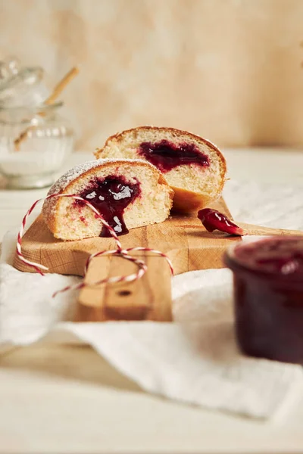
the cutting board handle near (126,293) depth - 59.8cm
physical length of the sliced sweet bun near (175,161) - 9.7cm
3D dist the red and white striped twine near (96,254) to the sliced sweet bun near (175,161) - 16.3cm
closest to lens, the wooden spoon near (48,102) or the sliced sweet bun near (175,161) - the sliced sweet bun
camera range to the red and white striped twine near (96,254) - 66.1cm
